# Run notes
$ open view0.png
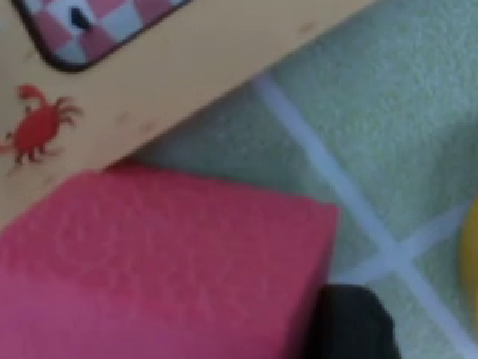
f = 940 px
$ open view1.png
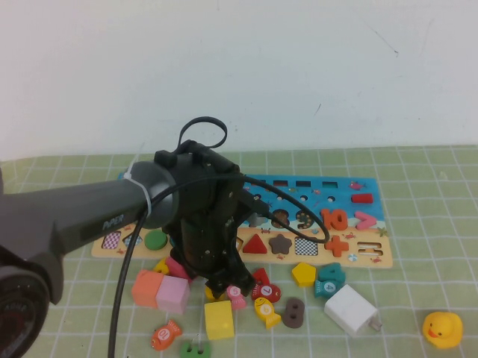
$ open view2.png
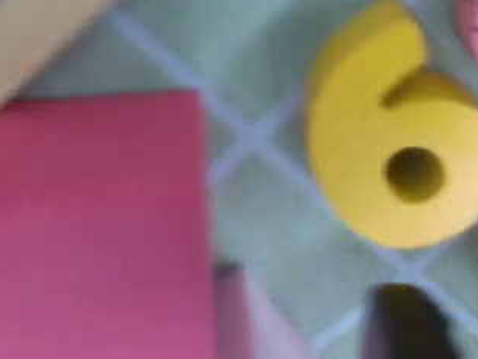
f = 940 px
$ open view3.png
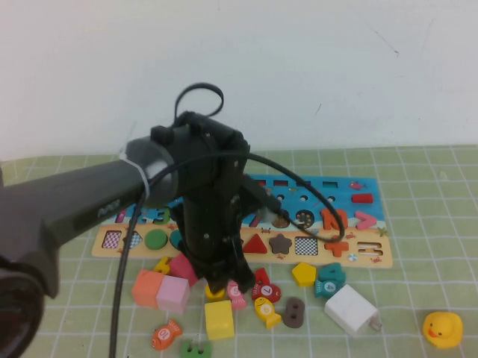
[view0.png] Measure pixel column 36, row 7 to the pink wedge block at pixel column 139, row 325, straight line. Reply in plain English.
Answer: I get 4.8 cm.
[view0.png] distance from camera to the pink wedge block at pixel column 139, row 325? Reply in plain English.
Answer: 9.5 cm from the camera.
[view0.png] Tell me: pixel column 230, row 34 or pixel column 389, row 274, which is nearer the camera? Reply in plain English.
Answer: Pixel column 230, row 34 is closer to the camera.
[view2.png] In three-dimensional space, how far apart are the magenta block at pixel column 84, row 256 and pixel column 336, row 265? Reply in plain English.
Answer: Close to 5.8 cm.
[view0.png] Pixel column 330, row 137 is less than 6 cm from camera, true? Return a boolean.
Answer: false
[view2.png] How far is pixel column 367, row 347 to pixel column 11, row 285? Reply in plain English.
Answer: I get 5.2 cm.
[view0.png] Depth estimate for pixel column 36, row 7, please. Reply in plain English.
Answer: Its depth is about 12.0 cm.
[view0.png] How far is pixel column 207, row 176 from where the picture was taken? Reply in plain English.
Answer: About 13.1 cm.
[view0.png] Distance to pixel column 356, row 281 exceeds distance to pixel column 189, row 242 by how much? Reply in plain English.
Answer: About 2.9 cm.
